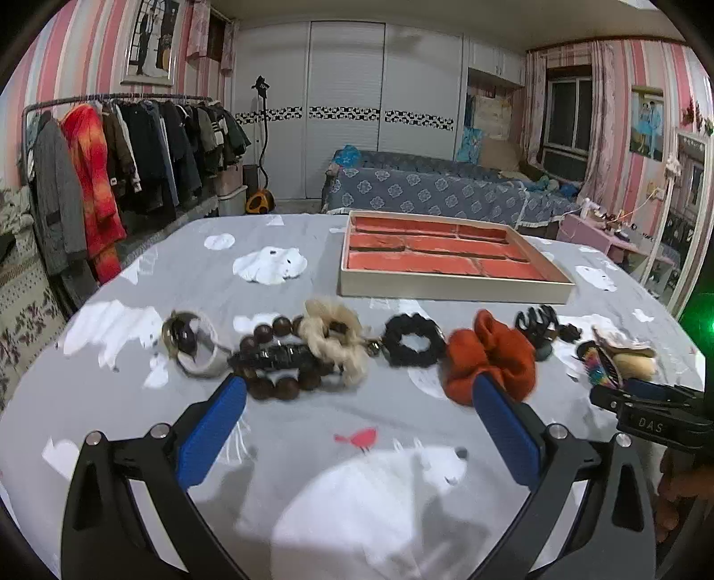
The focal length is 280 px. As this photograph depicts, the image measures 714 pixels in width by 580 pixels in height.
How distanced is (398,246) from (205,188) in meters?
2.415

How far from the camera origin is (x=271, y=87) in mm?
2619

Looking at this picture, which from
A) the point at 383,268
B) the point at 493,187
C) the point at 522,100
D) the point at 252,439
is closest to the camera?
the point at 252,439

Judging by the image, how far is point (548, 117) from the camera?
2.371 m

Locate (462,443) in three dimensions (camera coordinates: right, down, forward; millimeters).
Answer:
(74, 107, 163)

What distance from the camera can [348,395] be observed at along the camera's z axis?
0.201m

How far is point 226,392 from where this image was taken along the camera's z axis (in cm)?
8.9

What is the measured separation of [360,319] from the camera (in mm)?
285

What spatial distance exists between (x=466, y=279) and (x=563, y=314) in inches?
6.41

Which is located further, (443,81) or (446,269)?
(443,81)

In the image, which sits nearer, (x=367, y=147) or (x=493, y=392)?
(x=493, y=392)

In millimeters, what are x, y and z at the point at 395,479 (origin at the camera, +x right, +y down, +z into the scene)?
(24, 117, 143)

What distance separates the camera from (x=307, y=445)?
0.162 metres

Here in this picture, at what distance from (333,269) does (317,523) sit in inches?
12.07

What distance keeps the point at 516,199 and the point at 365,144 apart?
2243 mm

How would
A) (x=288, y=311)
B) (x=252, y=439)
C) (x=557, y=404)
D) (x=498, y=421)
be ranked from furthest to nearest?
(x=288, y=311), (x=557, y=404), (x=252, y=439), (x=498, y=421)

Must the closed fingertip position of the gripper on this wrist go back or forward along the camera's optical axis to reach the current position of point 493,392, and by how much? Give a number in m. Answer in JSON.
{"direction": "back", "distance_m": 0.044}

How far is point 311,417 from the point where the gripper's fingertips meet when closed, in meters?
0.083

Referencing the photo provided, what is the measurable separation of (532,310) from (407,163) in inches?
122.27

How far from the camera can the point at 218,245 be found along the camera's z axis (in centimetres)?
42.0

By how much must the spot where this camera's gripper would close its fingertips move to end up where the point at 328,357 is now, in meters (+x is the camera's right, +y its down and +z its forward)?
(-0.020, 0.010, 0.054)

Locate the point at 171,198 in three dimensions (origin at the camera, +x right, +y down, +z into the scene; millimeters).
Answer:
(-1157, -587, 1345)

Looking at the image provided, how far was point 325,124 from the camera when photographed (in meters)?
2.959

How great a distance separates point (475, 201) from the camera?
5.059 feet

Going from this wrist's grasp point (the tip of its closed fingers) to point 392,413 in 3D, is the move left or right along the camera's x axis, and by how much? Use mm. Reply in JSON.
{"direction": "right", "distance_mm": 26}

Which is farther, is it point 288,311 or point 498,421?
point 288,311

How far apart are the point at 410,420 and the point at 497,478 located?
0.260ft
